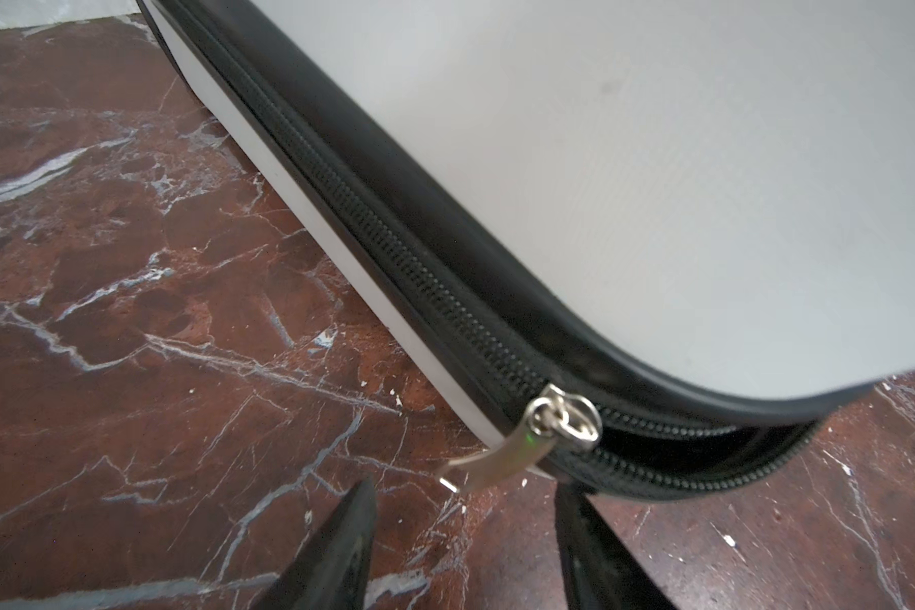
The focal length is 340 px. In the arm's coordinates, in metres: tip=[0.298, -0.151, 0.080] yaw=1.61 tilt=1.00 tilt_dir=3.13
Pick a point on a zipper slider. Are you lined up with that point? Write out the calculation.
Zipper slider: at (560, 420)
Going straight down, the gripper lands at: (450, 509)
Gap right in the image ≈ 0.020 m
Gap up in the image ≈ 0.013 m
Image right, in the arm's axes = (cos(yaw), sin(yaw)) = (cos(1.61), sin(1.61)) = (-0.039, 0.999)
Image up, in the arm's axes = (-sin(yaw), cos(yaw)) = (-0.999, -0.039)
Move = gap right · image right + gap up · image up = 0.020 · (-0.039, 0.999) + 0.013 · (-0.999, -0.039) = (-0.014, 0.019) m
New position = tip + move = (0.298, -0.151) + (-0.014, 0.019) = (0.284, -0.132) m
Length of the move = √((-0.014)² + 0.019²) = 0.024 m
Lined up (within 0.02 m)? 0.024 ≥ 0.02, so no
